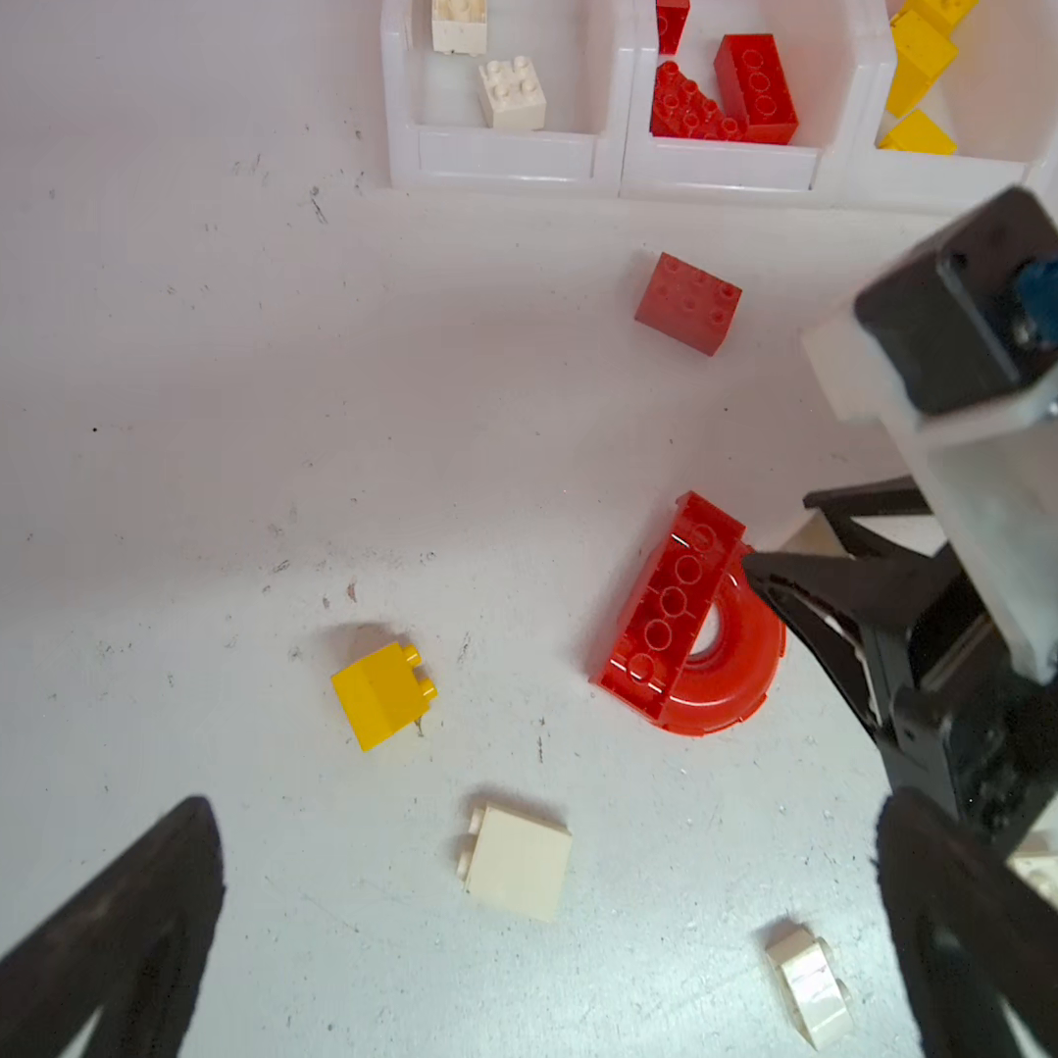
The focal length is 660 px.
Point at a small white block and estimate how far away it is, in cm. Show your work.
Location: (512, 869)
Edge pixels: (471, 849), (564, 876)
Span in pixels = √((564 - 471)² + (876 - 849)²) = 97 px
True span ≈ 4.0 cm
Depth = focal length · true span / span in pixels = 660 · 4.0 / 97 = 27.2 cm
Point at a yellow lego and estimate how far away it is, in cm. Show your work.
Location: (388, 697)
Edge pixels: (346, 714), (417, 677)
Span in pixels = √((417 - 346)² + (714 - 677)²) = 80 px
True span ≈ 3.2 cm
Depth = focal length · true span / span in pixels = 660 · 3.2 / 80 = 26.4 cm
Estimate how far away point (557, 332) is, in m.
0.356
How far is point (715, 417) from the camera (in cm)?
35.0
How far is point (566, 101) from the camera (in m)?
0.397
